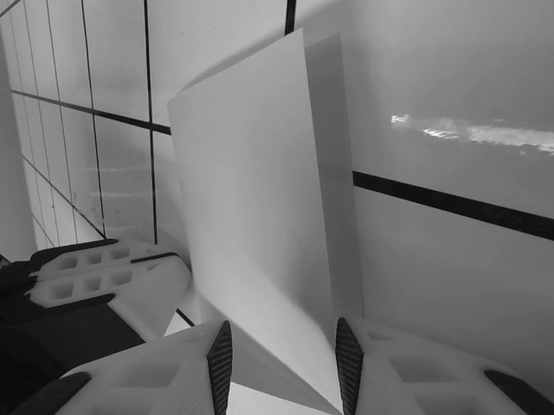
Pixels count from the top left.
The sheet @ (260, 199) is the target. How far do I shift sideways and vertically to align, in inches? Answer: left 0.3 inches / up 1.0 inches
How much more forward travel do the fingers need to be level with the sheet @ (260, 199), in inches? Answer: roughly 1.5 inches
